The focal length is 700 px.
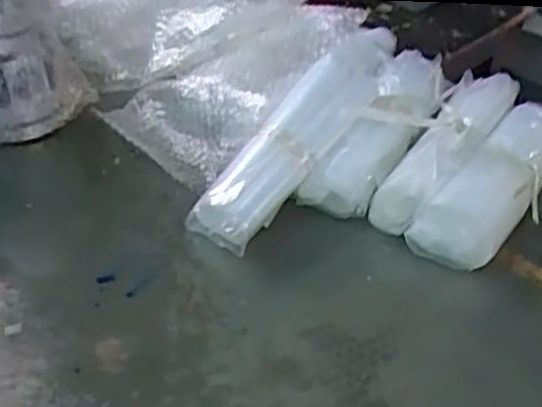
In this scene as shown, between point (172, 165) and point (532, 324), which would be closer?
point (532, 324)

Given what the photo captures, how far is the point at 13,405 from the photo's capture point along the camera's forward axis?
52.8 cm

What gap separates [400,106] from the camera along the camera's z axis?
0.76 meters

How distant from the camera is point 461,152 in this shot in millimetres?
694

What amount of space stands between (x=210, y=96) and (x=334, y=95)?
0.460 feet

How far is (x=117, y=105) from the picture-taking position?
0.86 meters

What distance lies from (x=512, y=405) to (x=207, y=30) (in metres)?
0.53

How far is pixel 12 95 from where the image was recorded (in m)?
0.76

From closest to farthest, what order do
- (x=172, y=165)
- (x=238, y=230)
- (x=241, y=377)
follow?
(x=241, y=377) < (x=238, y=230) < (x=172, y=165)

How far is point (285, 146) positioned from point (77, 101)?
0.32m

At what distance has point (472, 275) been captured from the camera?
649 mm

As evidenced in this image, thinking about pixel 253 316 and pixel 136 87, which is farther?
pixel 136 87

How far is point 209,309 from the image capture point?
0.61 m

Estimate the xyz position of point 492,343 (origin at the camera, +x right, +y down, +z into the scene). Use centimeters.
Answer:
(18.5, 11.7, 58.7)

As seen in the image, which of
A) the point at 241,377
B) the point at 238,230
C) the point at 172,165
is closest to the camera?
the point at 241,377

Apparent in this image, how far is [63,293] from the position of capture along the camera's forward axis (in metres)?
0.62

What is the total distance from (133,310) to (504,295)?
0.33 meters

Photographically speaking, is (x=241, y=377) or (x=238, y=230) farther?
(x=238, y=230)

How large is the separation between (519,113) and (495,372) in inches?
12.69

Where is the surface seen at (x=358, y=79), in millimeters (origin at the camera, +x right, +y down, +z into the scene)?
(96, -136, 767)

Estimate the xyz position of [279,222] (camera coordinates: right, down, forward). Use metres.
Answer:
(0.009, 0.019, 0.688)

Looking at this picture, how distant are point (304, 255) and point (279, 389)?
0.15 meters

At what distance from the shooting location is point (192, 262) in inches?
25.57
